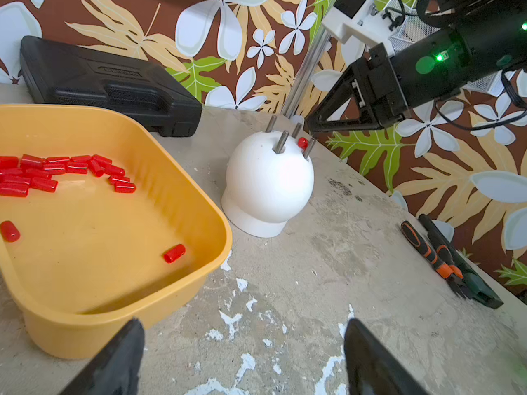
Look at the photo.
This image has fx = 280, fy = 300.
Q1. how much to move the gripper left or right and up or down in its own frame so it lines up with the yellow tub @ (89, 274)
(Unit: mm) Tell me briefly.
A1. It's 135 millimetres to the left and 88 millimetres down.

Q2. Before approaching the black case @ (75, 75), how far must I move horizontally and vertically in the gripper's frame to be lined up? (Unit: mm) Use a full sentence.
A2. It's 234 millimetres to the left and 35 millimetres up in the gripper's frame.

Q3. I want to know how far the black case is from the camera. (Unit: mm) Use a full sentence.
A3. The black case lies at roughly 378 millimetres from the camera.

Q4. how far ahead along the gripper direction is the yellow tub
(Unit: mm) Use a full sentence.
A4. In the pointing direction, the distance still to close between the jaws and the yellow tub is 115 millimetres.

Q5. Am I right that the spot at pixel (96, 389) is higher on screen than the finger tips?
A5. No.

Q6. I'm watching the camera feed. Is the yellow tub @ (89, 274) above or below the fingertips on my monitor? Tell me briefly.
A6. The yellow tub @ (89, 274) appears above the fingertips in the image.

